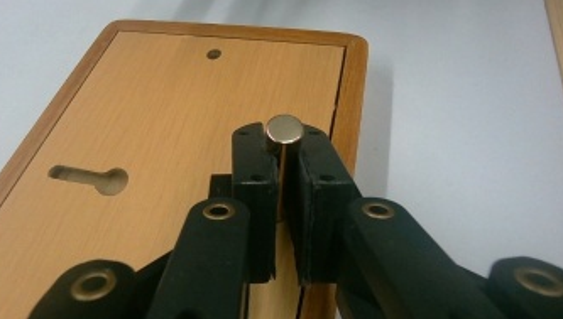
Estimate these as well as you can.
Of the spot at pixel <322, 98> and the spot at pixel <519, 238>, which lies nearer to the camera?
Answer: spot at pixel <519, 238>
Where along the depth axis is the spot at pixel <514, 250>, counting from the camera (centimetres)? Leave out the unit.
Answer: 11.3
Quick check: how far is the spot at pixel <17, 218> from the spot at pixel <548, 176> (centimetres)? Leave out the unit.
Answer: 17.8
